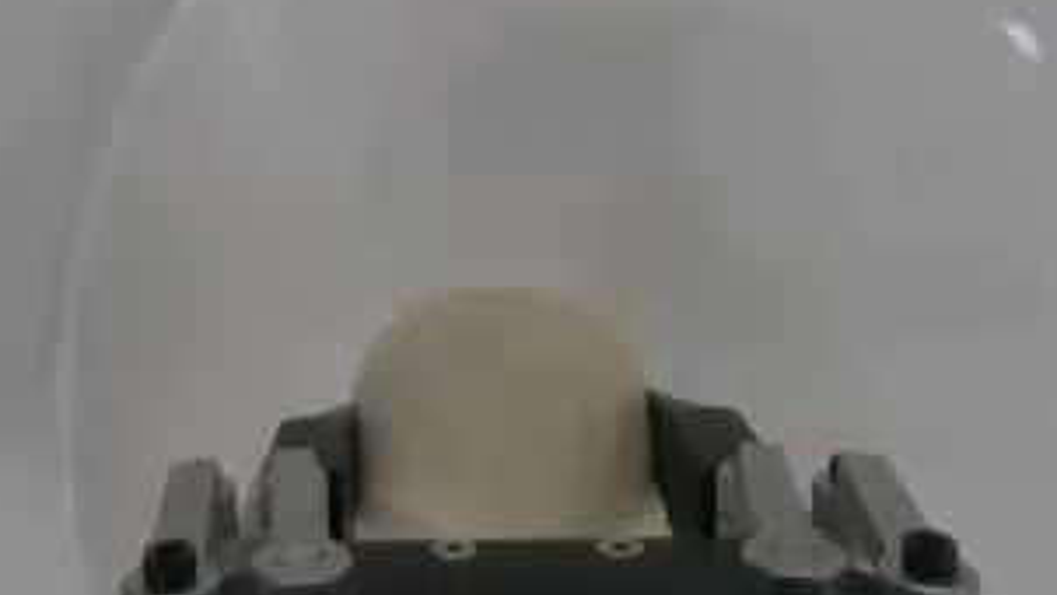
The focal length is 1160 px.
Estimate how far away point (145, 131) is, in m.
0.259
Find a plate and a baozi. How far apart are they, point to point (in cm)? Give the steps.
Plate: at (729, 29), depth ≈ 30.5 cm
Baozi: at (502, 372), depth ≈ 22.8 cm
Difference in the image plane ≈ 9.8 cm
Depth difference = 30.5 - 22.8 = 7.7 cm
Straight-line distance = √(difference in the image plane² + depth difference²) = √(9.8² + 7.7²) = 12.5 cm
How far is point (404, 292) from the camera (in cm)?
29.1
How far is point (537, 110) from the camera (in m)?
0.296
